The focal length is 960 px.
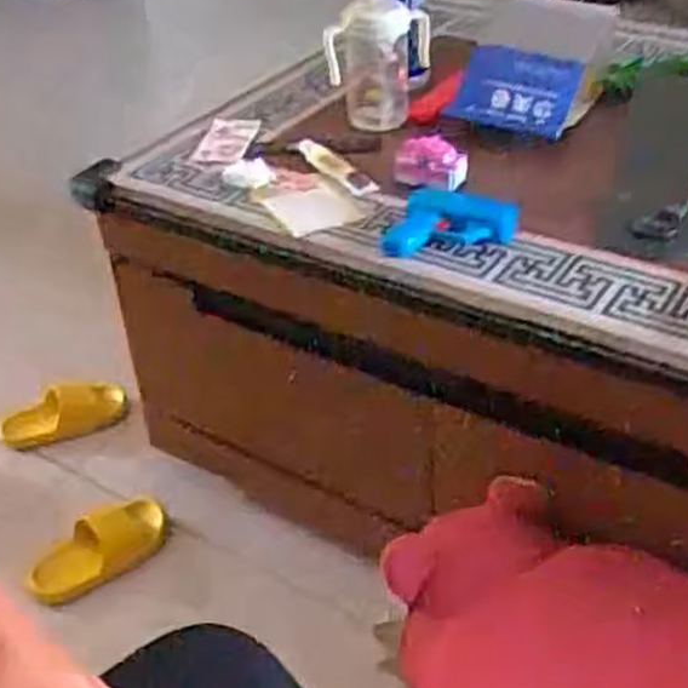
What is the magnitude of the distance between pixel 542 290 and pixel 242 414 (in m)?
0.400

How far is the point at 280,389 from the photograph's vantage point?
3.321 feet

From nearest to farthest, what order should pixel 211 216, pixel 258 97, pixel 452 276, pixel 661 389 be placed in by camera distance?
pixel 661 389 < pixel 452 276 < pixel 211 216 < pixel 258 97

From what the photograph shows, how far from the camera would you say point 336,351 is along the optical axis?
36.92 inches

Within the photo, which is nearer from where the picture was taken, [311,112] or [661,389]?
[661,389]

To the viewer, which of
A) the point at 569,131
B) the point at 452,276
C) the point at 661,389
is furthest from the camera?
the point at 569,131

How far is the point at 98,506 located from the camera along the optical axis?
3.979ft

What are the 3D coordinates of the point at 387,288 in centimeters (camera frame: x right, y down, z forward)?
(3.8, -4.9, 86.1)

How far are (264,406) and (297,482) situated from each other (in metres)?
0.103

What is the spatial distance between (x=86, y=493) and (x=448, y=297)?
0.622m

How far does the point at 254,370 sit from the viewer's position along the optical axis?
1.016 meters

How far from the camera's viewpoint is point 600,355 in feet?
2.502

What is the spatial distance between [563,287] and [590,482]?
0.544ft

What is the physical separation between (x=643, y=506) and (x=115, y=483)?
0.687 metres

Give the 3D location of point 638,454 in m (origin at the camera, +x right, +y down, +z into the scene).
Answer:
(0.240, 0.090, 0.781)

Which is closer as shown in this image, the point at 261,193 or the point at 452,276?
the point at 452,276

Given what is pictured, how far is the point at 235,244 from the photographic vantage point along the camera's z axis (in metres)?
0.928

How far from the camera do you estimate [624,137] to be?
102.1 centimetres

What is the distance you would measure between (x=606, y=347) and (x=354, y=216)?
29.5 cm

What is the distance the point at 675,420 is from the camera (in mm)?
755

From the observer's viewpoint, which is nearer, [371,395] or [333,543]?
[371,395]

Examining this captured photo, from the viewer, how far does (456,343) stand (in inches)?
33.12

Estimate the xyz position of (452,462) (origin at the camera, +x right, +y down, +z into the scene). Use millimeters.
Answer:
(104, 114, 920)
